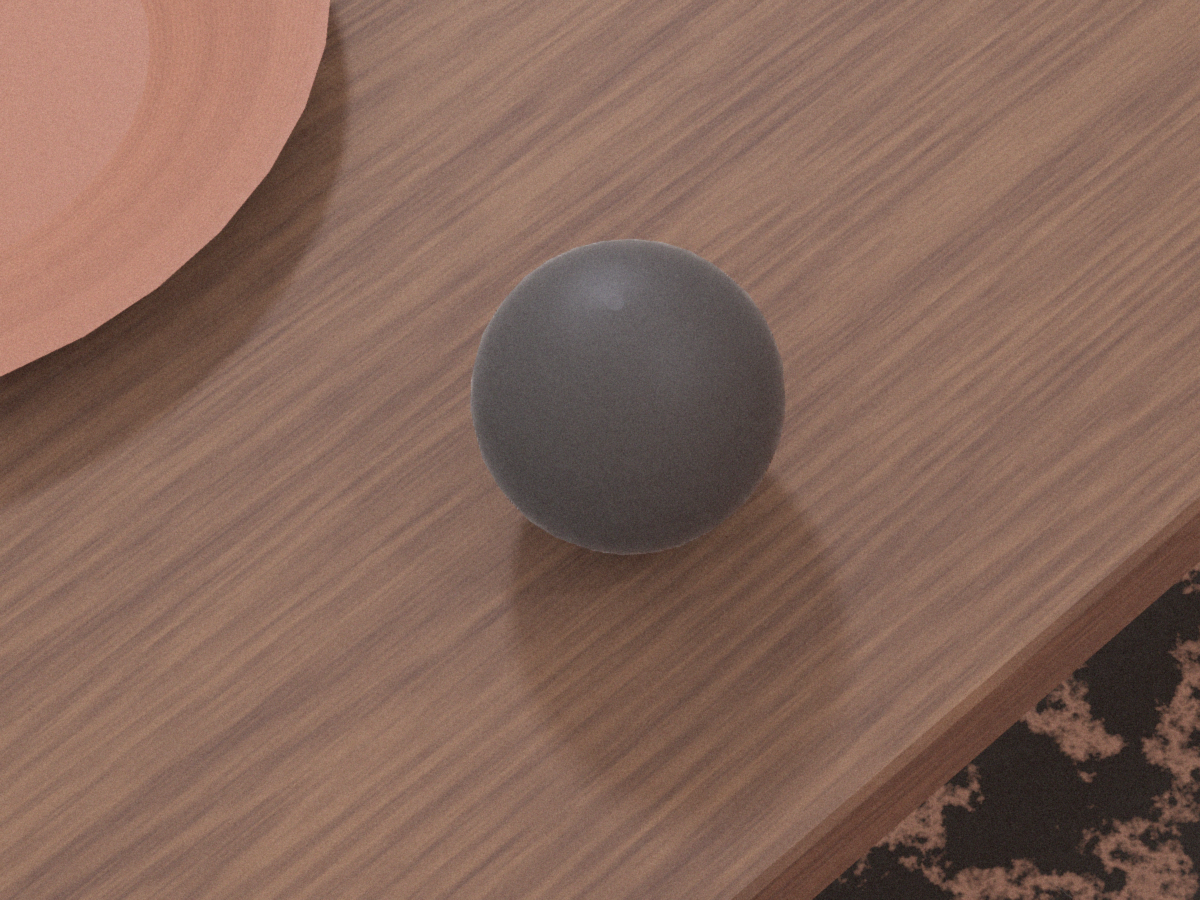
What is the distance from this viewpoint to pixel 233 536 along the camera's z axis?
587 millimetres

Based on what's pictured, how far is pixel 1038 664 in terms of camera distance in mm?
562

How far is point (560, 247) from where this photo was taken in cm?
62.3

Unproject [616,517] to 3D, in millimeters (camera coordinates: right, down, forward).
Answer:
(3, 14, 536)

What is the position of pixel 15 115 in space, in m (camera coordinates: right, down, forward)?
(-0.145, -0.083, 0.655)

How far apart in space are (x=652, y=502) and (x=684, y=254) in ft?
0.176

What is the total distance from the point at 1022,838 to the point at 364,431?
0.660 m

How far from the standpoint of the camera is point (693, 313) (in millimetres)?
531

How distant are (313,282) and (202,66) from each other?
0.226 feet

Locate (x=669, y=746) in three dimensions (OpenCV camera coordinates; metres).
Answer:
(0.014, 0.062, 0.549)

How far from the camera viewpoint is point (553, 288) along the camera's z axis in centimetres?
53.8

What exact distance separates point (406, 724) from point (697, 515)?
3.04 inches

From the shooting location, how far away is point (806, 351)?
1.972 feet

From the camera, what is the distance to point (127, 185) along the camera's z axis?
2.081 ft

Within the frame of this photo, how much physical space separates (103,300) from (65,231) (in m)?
0.038

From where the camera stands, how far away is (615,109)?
2.117ft

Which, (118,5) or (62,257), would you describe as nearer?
(62,257)

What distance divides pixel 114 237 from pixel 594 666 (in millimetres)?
160

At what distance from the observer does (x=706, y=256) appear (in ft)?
2.028

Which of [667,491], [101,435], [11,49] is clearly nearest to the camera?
[667,491]

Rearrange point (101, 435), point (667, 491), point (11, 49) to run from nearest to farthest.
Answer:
point (667, 491)
point (101, 435)
point (11, 49)

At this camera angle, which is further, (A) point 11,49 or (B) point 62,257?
(A) point 11,49

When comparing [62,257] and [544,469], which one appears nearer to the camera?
[544,469]
